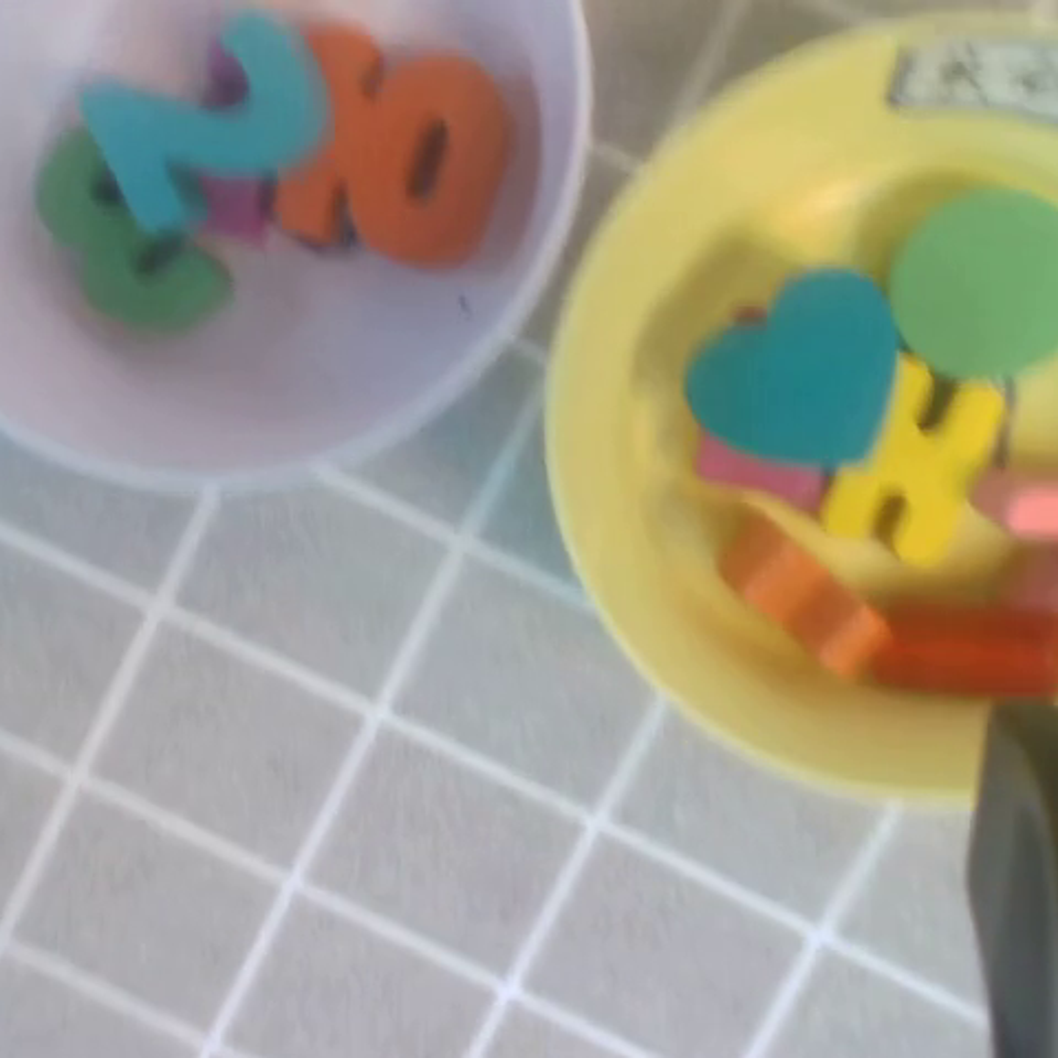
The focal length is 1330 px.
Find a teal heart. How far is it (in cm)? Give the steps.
Location: (790, 386)
Opposite edges: (771, 460), (814, 271)
Span in the image = sqrt((814 - 771)^2 + (460 - 271)^2) = 194 px
Actual span: about 3.2 cm
Depth = focal length * actual span / span in the image = 1330 * 3.2 / 194 = 21.9 cm
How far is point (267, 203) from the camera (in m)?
0.242
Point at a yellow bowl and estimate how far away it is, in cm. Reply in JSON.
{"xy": [799, 170], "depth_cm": 23.7}
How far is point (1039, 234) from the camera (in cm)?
22.8
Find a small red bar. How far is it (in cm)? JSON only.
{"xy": [1001, 651], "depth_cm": 22.4}
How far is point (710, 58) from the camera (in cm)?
24.3
